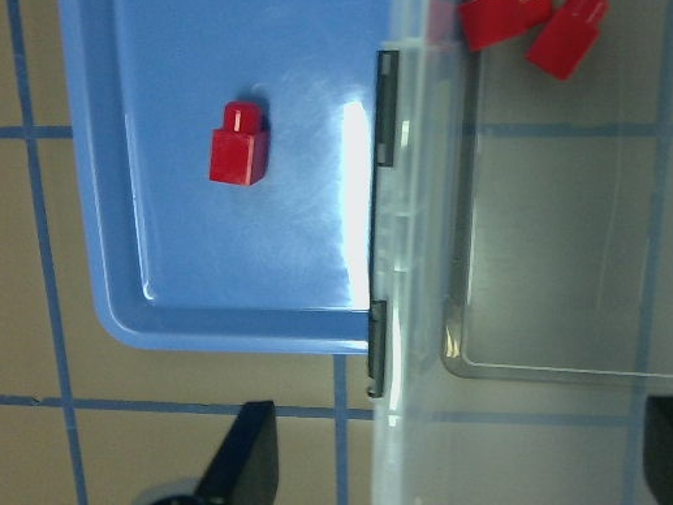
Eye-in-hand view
**Question:** Judging by the image, how wide do you think the red block at 240,143 is?
1. 8.5 centimetres
2. 4.0 centimetres
**Answer:** 2. 4.0 centimetres

**Question:** How far into the scene is the red block at 240,143, counting from the camera?
1. 69.2 centimetres
2. 16.2 centimetres
3. 26.3 centimetres
4. 42.6 centimetres
**Answer:** 4. 42.6 centimetres

**Question:** What length does the red block at 240,143 have?
1. 12.1 centimetres
2. 1.4 centimetres
3. 5.9 centimetres
4. 2.9 centimetres
**Answer:** 3. 5.9 centimetres

